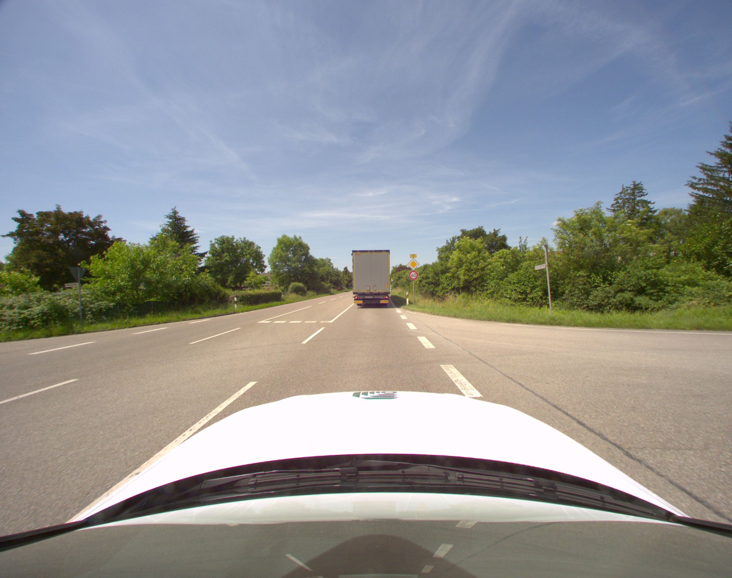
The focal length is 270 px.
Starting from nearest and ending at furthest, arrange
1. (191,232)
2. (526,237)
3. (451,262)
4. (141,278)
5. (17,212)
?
(141,278)
(451,262)
(526,237)
(17,212)
(191,232)

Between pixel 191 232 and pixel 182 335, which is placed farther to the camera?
pixel 191 232

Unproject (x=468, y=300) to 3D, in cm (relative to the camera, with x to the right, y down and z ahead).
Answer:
(704, 92, 1978)

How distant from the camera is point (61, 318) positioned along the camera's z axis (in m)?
12.9

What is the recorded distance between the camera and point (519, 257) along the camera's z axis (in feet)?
62.9

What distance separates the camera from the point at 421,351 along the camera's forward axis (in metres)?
6.36

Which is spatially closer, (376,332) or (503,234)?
(376,332)

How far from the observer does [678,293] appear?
10711 millimetres

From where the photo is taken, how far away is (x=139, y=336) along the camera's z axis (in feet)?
31.0

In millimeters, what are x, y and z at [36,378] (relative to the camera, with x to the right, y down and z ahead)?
(-5916, 1601, 4847)

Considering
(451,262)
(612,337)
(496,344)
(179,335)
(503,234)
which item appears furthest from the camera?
(503,234)

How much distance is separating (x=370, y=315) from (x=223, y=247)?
209ft

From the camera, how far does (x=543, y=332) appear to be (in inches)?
327

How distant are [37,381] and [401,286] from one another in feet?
146

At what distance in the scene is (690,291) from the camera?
1028 centimetres

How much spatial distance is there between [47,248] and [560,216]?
2129 inches

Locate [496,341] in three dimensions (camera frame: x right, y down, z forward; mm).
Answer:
(3350, 1421, 7294)

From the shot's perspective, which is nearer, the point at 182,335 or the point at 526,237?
the point at 182,335

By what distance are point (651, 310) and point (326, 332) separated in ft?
44.3

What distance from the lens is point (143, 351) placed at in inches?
266

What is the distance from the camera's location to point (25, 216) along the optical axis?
31516 mm

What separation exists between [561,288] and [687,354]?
36.8ft

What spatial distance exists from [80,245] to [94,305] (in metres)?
29.9
